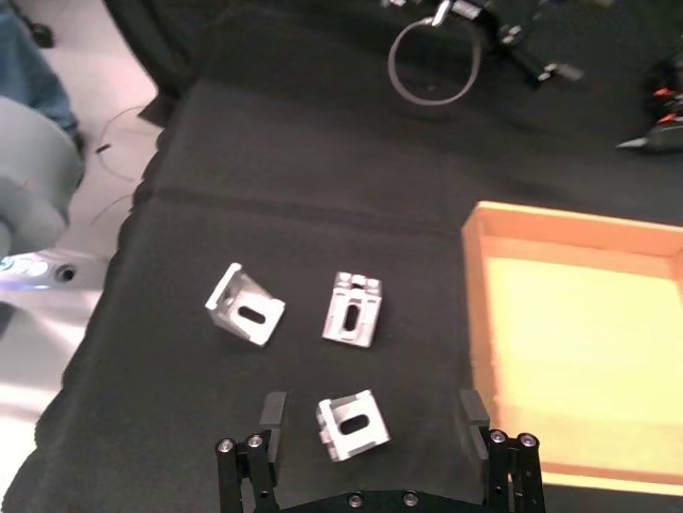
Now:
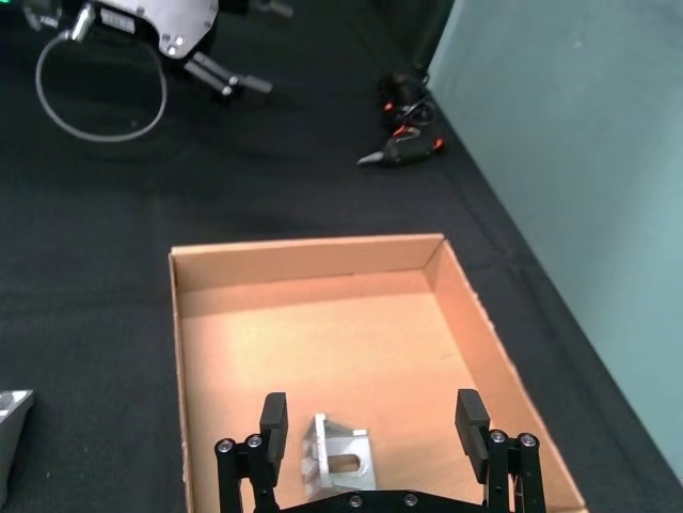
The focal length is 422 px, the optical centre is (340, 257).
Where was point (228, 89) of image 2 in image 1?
[545, 75]
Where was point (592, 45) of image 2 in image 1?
out of view
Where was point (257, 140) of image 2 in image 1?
[527, 112]
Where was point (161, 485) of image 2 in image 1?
[456, 365]
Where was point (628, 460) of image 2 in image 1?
out of view
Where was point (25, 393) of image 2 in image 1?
[377, 282]
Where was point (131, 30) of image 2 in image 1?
[472, 17]
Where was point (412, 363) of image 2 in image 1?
[646, 336]
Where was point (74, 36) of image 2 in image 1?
[434, 23]
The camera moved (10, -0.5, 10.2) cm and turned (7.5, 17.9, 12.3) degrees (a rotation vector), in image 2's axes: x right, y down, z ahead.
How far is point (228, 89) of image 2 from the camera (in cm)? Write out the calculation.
Match in image 1: (545, 75)
Lens distortion: small
Corrected for the turn = (545, 75) rotated by (-7.5, -17.9, -12.3) degrees = (363, 128)
Disparity in x = 363 - 228 = 135 px
Pixels from centre = 363 - 340 = 23 px
Depth = (focal length * move right - pixels from centre * move ahead) / disparity = (422 * 10 - 23 * 10.2) / 135 = (4220 - 234.6) / 135 = 3985.4 / 135 = 29.5 cm
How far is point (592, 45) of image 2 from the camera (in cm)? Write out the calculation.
Match in image 1: out of view, so can't triangulate
Estimated depth: about 63.3 cm
